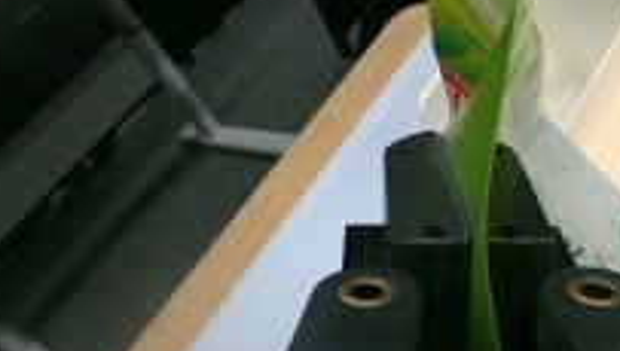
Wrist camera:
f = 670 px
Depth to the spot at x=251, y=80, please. 2.28 m.
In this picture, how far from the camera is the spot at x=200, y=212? 1.85 m.
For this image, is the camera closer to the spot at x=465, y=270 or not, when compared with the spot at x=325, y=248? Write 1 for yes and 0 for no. 1
